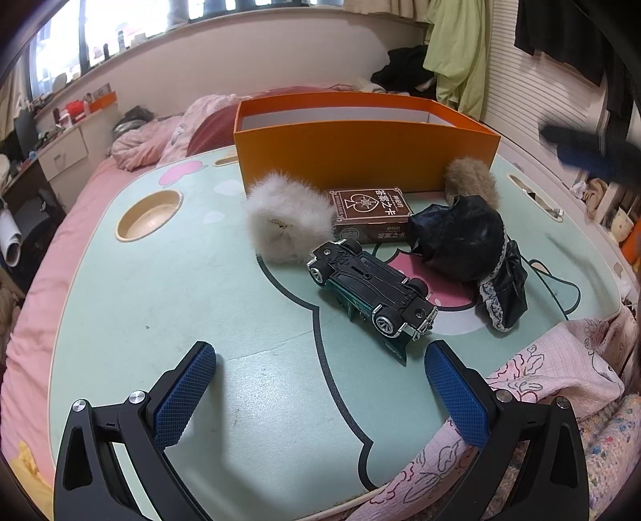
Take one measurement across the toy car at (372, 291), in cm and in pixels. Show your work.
True span ≈ 3.4 cm
Edges: (349, 318), (394, 268)
Apparent span = sqrt((394 - 349)^2 + (318 - 268)^2) = 67 px
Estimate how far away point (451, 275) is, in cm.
12.7
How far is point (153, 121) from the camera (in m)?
0.91
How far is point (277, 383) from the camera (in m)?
0.10
